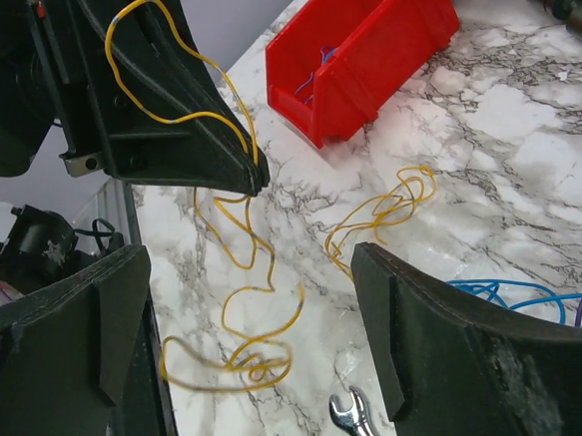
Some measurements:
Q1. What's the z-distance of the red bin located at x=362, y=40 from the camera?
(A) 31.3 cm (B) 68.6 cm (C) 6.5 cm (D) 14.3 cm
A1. A

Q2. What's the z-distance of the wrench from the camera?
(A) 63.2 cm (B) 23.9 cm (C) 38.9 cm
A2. B

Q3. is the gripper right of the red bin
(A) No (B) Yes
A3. A

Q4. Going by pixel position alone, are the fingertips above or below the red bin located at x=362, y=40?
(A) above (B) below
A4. B

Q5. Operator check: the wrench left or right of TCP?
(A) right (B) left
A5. A

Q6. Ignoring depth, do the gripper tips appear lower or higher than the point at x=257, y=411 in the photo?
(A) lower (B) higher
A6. B

